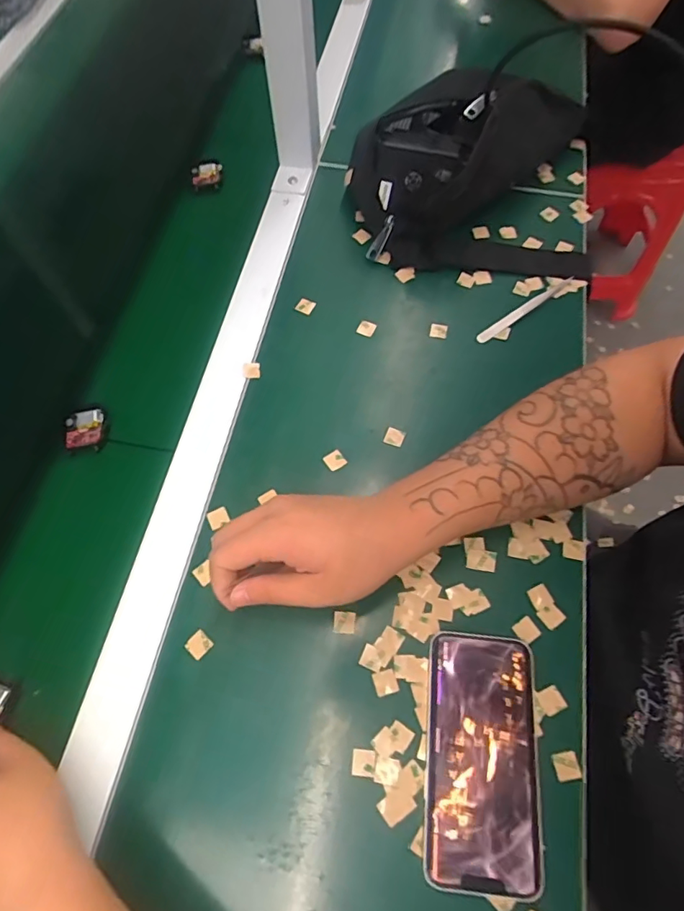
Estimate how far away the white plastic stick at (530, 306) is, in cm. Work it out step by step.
Edge pixels: (477, 342), (572, 278)
Real size across the view ≈ 11.1 cm
Apparent size = √((572 − 477)² + (342 − 278)²) = 115 px
Focal length ≈ 510 px
Depth = focal length × real size ÷ apparent size = 510 × 11.1 ÷ 115 = 49.2 cm
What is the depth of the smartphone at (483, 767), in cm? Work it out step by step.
Edge pixels: (483, 636), (483, 895)
Real size across the view ≈ 17.0 cm
Apparent size = 895 − 636 = 259 px
Depth = focal length × real size ÷ apparent size = 510 × 17.0 ÷ 259 = 33.5 cm
